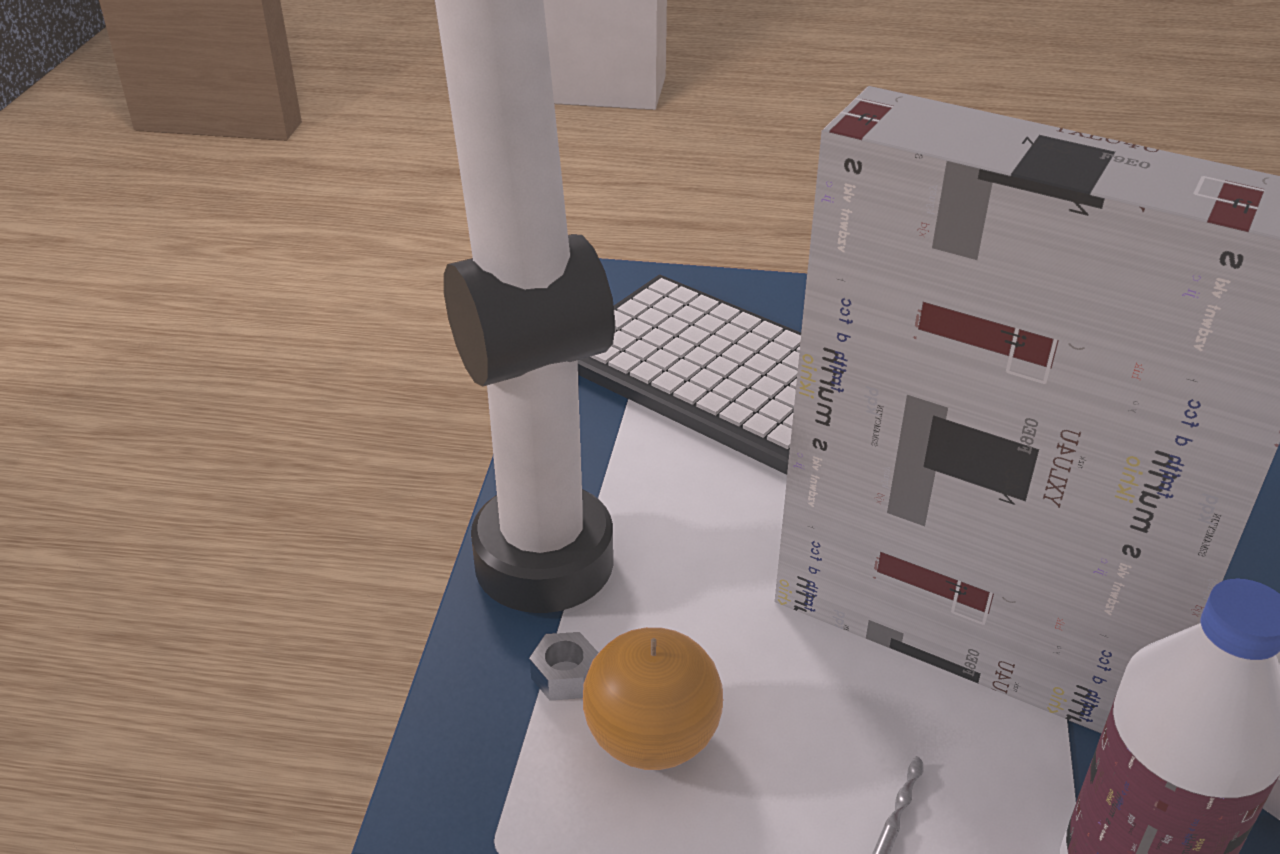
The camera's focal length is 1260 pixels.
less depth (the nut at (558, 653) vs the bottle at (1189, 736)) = bottle
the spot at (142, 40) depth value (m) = 2.499
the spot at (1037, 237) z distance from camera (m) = 0.518
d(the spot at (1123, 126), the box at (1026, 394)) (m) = 2.352
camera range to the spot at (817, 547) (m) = 0.682
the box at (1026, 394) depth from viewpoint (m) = 0.562
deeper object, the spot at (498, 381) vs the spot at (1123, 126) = spot at (1123, 126)
